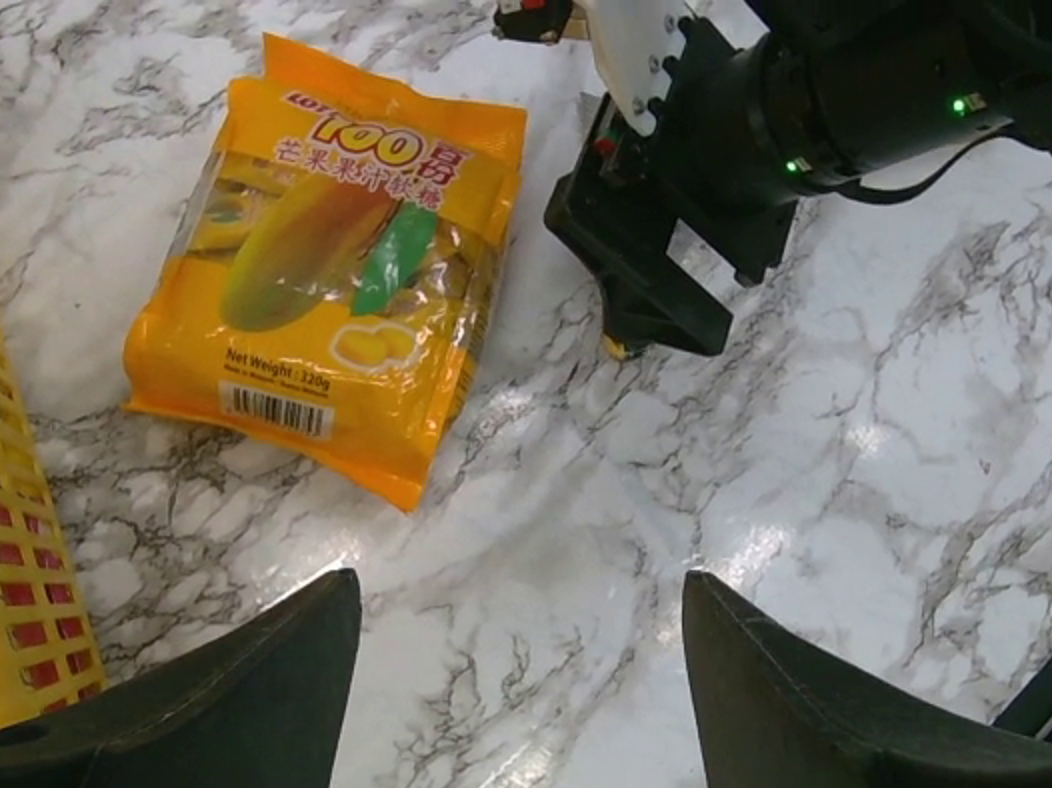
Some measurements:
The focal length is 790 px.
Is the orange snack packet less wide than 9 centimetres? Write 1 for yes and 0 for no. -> 0
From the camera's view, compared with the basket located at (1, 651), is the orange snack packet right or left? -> right
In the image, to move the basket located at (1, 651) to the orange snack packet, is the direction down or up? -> up
